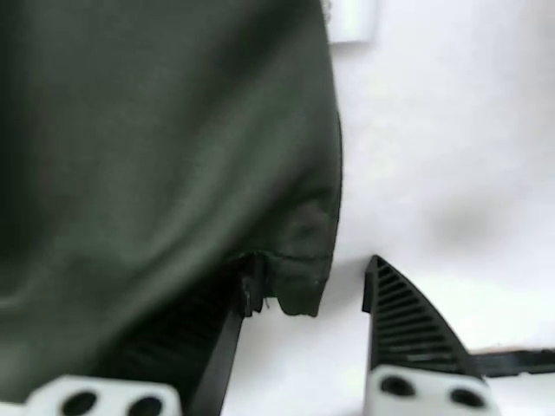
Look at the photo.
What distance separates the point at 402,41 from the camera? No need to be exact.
Depth: 0.09 m.

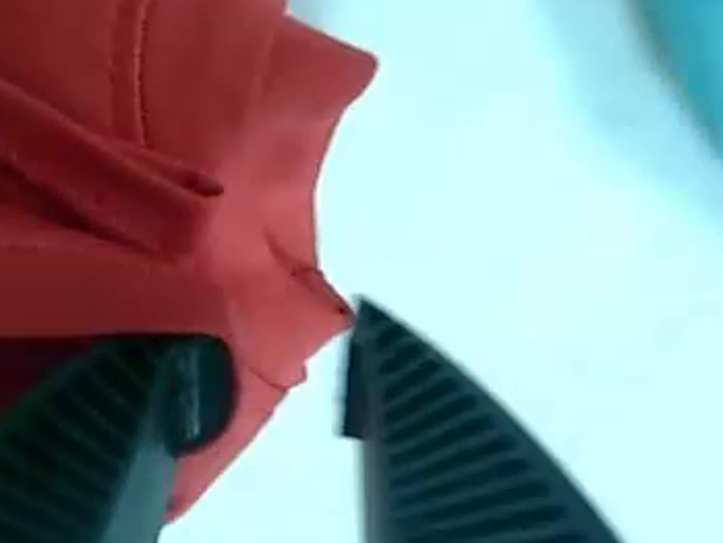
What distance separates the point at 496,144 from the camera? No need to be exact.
Depth: 0.16 m.

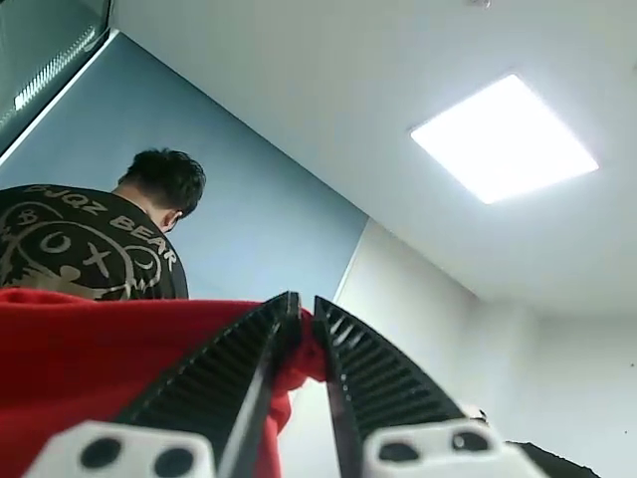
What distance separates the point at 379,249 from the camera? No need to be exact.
Depth: 2.42 m.

